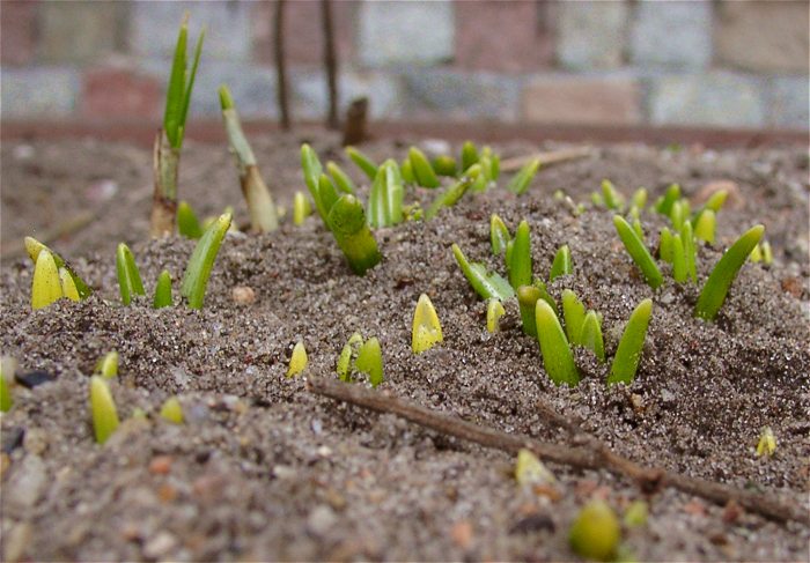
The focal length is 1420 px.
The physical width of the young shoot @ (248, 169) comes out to 1.0 cm.
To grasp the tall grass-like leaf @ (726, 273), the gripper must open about 1.0 cm.
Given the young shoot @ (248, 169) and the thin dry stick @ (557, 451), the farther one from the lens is the young shoot.
